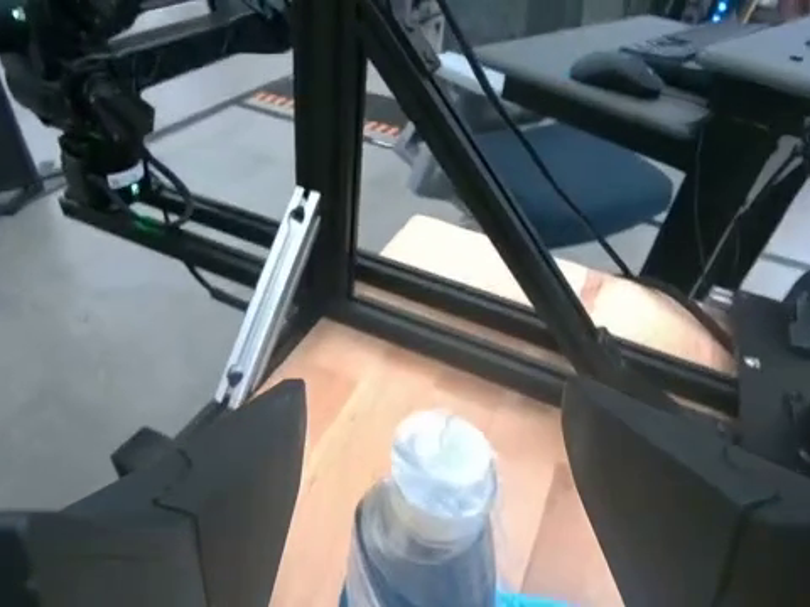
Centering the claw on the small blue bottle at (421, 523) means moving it 2 millimeters to the left and 52 millimeters down.
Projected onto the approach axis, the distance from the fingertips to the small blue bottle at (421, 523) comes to 24 millimeters.
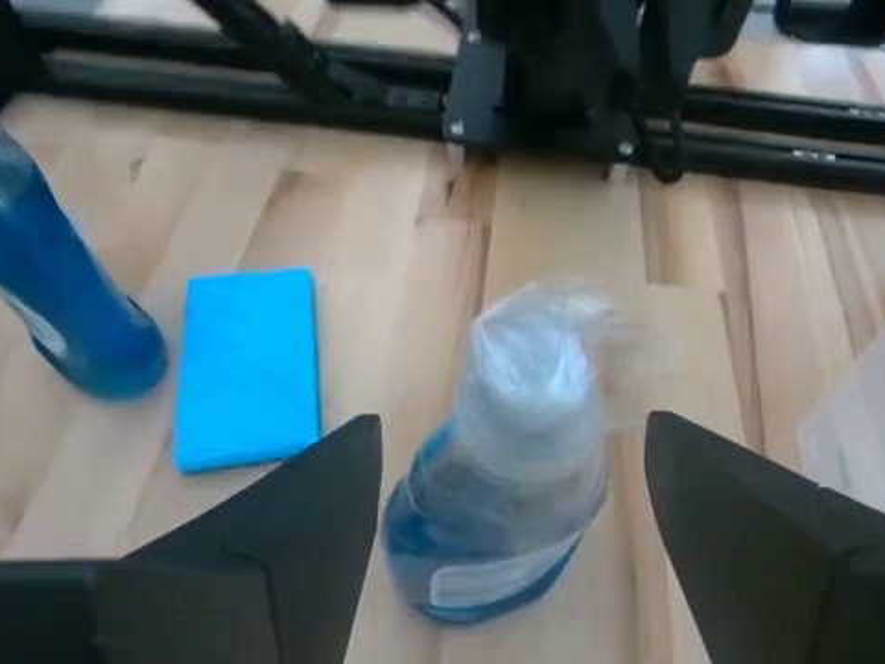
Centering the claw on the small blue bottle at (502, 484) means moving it 2 millimeters to the left and 20 millimeters down.
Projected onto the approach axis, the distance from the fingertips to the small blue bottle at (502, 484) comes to 15 millimeters.
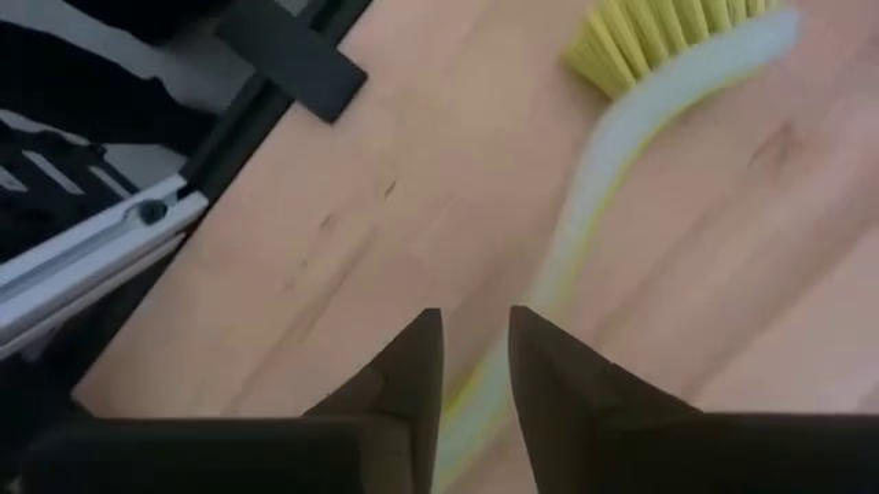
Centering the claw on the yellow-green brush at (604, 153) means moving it 47 millimeters to the right and 34 millimeters up.
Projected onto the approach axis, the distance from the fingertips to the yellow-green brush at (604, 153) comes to 57 millimeters.
